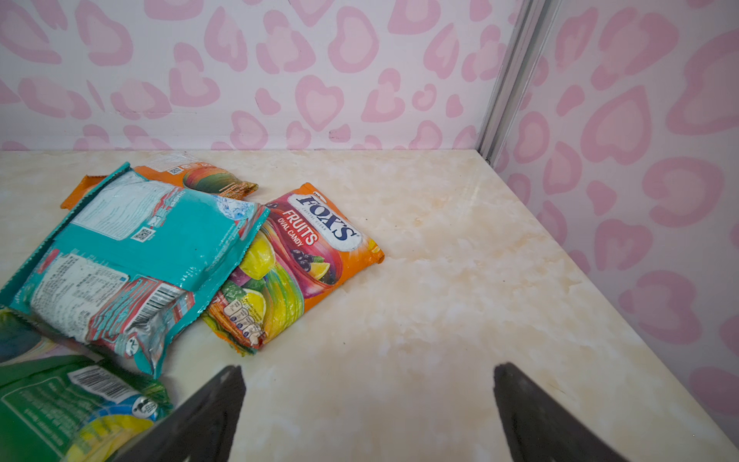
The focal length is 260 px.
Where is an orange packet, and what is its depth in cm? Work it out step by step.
Position in the image: (309, 249)
Edges: (257, 234), (310, 309)
Span in the image = sqrt((310 - 257)**2 + (309 - 234)**2) = 92 px
Actual span ~ 7.7 cm
Depth = focal length * actual span / span in the image = 260 * 7.7 / 92 = 21.8 cm
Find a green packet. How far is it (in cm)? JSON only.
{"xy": [75, 405], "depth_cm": 13.6}
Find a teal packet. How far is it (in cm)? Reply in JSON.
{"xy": [129, 268], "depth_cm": 18.7}
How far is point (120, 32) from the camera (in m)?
0.321
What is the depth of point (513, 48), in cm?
37.9
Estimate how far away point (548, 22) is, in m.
0.346
